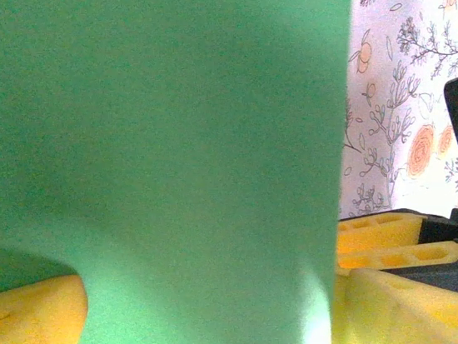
What offset, measured in the gripper's frame, separates the fingertips from the green sheet located at (141,128), in centimeters?
=> Left 1.9 cm, up 4.5 cm, forward 1.0 cm
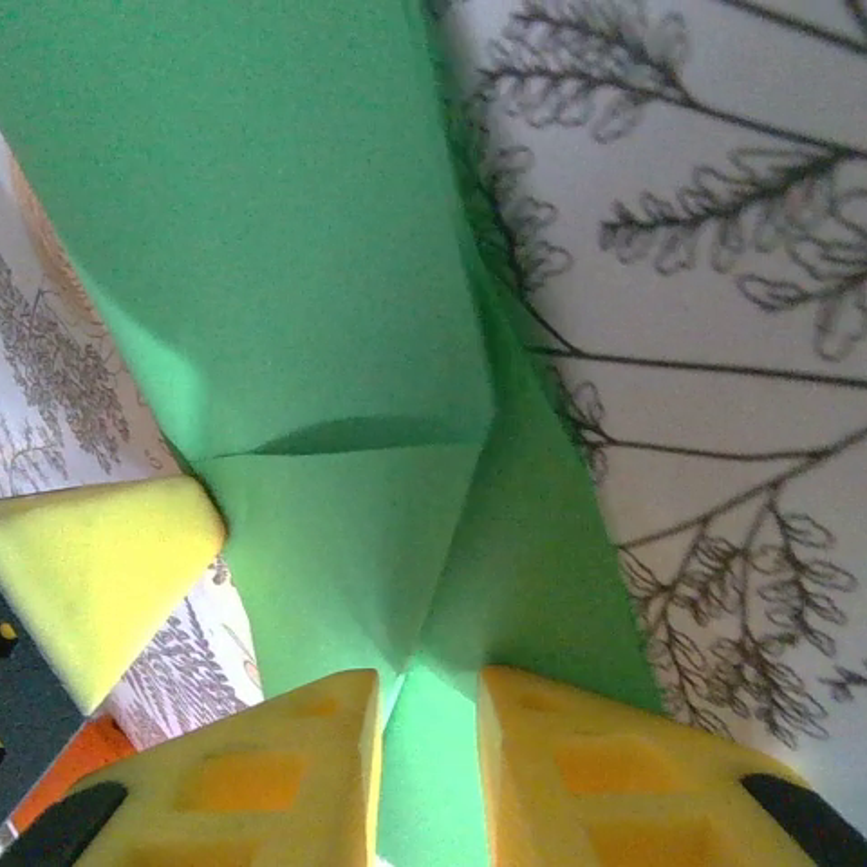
What offset, measured in the gripper's frame, separates the fingertips from the green sheet located at (237,163), in centimeters?
=> Left 2.3 cm, up 6.5 cm, forward 2.0 cm
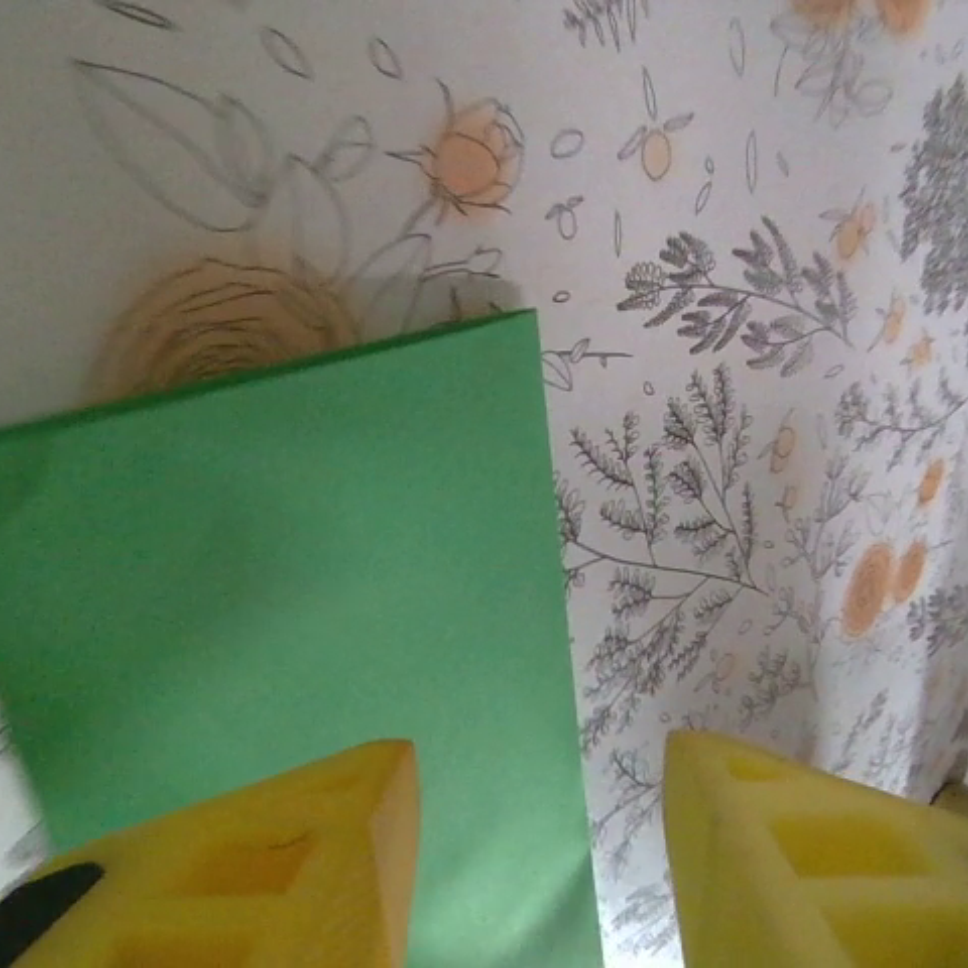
What offset, measured in the gripper's frame, separates the fingertips from the green sheet located at (226,583), in centimeters?
=> Left 4.6 cm, up 0.9 cm, forward 2.7 cm
